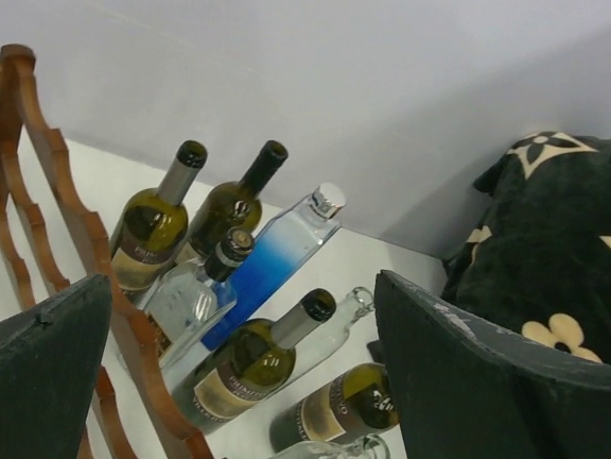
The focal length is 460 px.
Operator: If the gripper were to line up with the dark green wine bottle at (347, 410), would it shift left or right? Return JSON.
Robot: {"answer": "right"}
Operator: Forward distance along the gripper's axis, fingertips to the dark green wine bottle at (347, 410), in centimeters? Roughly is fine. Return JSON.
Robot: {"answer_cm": 8}
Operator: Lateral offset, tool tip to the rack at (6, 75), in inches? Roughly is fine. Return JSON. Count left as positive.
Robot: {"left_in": 9}
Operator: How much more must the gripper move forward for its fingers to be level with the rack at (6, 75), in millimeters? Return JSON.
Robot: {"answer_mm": 314}
